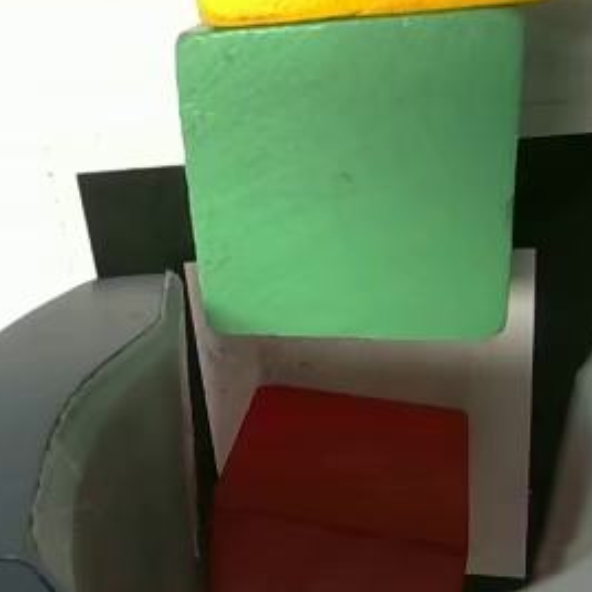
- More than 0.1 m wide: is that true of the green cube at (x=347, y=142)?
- no
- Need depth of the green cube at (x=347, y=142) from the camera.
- 105 mm
